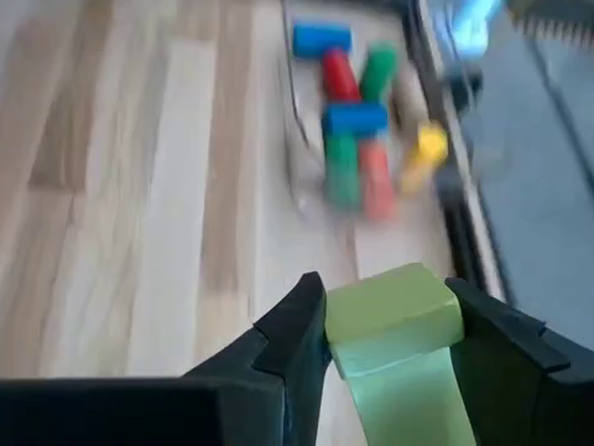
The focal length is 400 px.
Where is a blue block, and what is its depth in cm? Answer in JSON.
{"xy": [319, 36], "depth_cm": 42.6}
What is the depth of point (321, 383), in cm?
9.1
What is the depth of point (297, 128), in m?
0.405
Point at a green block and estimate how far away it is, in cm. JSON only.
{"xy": [383, 56], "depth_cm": 38.6}
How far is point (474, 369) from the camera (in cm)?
8.2
